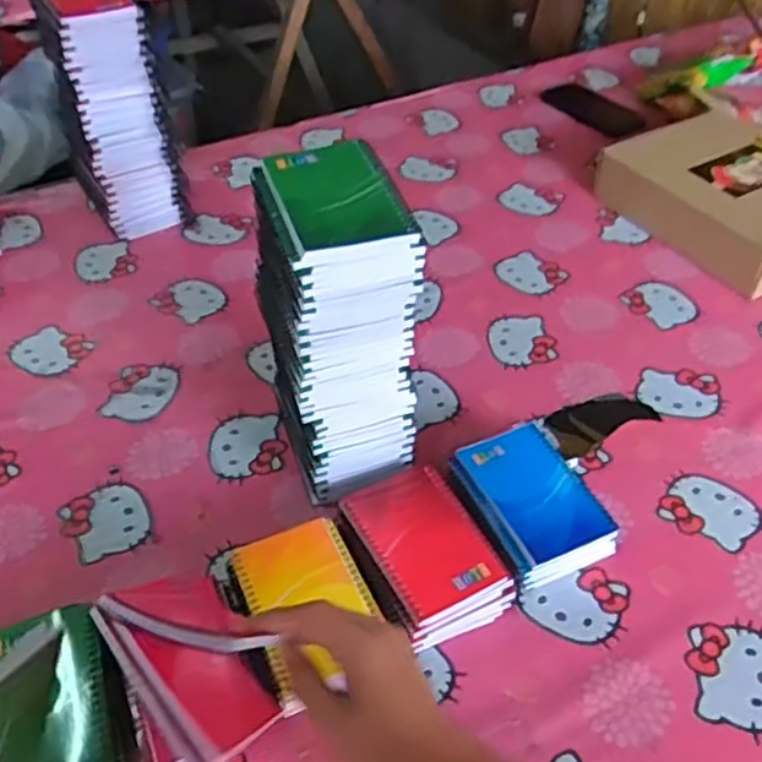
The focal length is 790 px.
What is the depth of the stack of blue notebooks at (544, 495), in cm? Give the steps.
Edge pixels: (491, 437), (578, 570)
True size ~ 13.6 cm
Apparent size = sqrt((578 - 491)**2 + (570 - 437)**2) = 159 px
Depth = focal length * true size / apparent size = 790 * 13.6 / 159 = 67.6 cm
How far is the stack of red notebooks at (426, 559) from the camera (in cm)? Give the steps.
Edge pixels: (386, 479), (468, 631)
True size ~ 14.2 cm
Apparent size = sqrt((468 - 386)**2 + (631 - 479)**2) = 173 px
Depth = focal length * true size / apparent size = 790 * 14.2 / 173 = 64.8 cm
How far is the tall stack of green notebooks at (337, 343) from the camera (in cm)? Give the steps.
Edge pixels: (334, 143), (355, 489)
True size ~ 28.5 cm
Apparent size = sqrt((355 - 334)**2 + (489 - 143)**2) = 347 px
Depth = focal length * true size / apparent size = 790 * 28.5 / 347 = 64.9 cm
